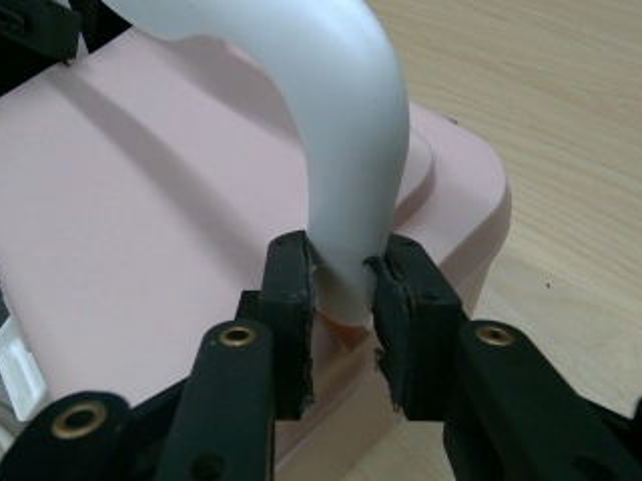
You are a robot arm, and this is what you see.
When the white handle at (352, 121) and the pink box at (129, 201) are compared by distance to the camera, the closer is the white handle.
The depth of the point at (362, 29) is 7.2cm.
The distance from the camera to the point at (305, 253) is 9.4cm.
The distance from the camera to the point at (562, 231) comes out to 28.6cm.
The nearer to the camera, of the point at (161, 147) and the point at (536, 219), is the point at (161, 147).
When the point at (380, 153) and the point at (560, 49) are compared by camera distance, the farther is the point at (560, 49).
